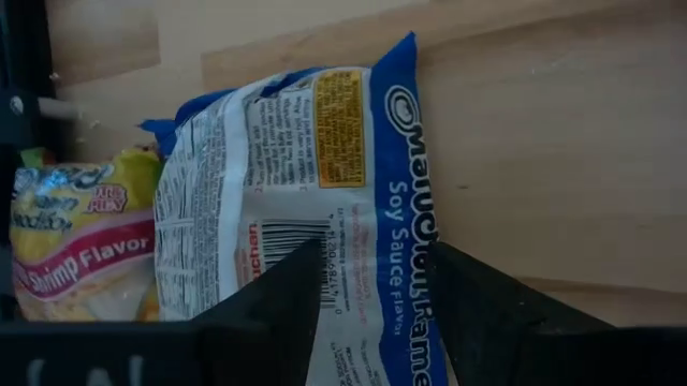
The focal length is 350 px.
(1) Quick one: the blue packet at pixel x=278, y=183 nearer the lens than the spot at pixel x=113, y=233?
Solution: Yep
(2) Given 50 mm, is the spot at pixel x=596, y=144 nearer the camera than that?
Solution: Nope
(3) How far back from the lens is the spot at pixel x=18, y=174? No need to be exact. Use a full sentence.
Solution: The distance from the camera to the spot at pixel x=18, y=174 comes out to 161 mm.
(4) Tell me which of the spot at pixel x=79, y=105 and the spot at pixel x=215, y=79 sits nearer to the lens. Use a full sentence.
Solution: Depth-wise, of the spot at pixel x=79, y=105 and the spot at pixel x=215, y=79, the nearer is the spot at pixel x=215, y=79.
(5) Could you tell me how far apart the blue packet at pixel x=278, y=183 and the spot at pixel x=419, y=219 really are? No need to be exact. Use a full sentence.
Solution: In the real scene, the blue packet at pixel x=278, y=183 and the spot at pixel x=419, y=219 are separated by 42 mm, point to point.
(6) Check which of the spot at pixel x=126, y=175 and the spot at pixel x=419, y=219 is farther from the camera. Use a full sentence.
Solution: As for the spot at pixel x=126, y=175 and the spot at pixel x=419, y=219, the farther away is the spot at pixel x=126, y=175.
